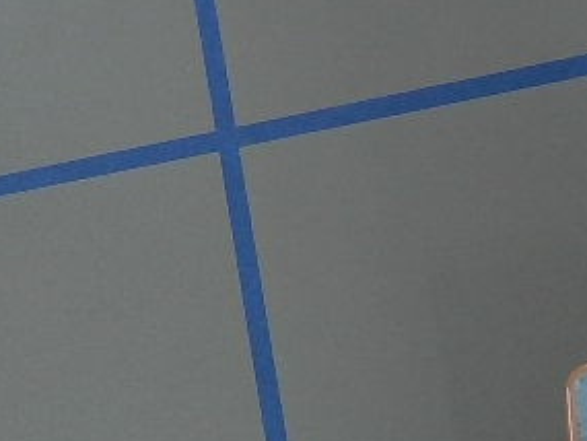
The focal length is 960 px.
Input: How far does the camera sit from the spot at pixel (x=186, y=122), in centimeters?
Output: about 47.4 centimeters
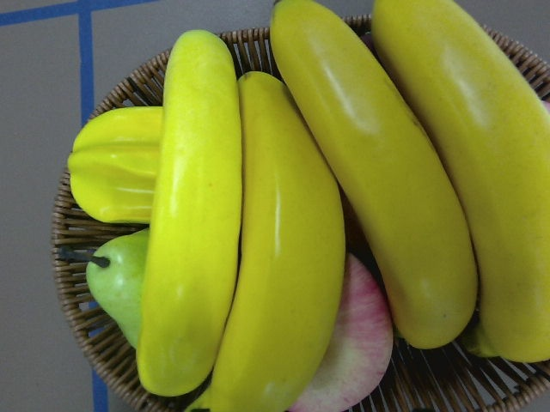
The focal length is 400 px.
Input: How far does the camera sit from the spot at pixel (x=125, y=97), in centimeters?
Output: about 24.1 centimeters
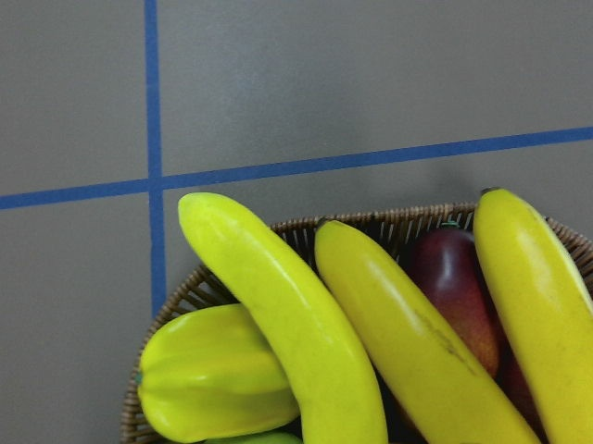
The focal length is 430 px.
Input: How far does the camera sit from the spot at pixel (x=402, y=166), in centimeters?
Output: about 31.6 centimeters
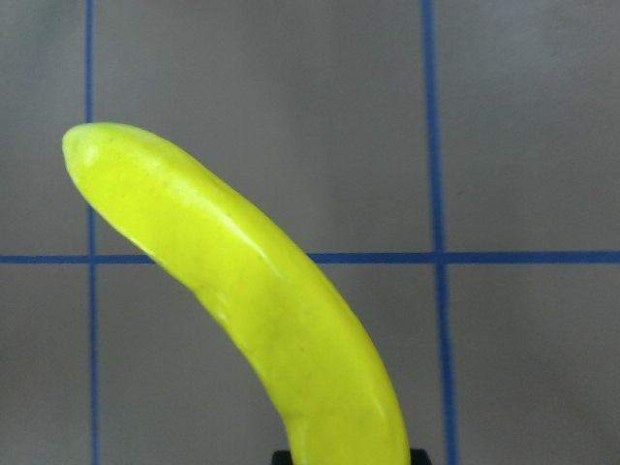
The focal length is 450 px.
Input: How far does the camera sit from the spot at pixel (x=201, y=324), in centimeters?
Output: about 48.8 centimeters
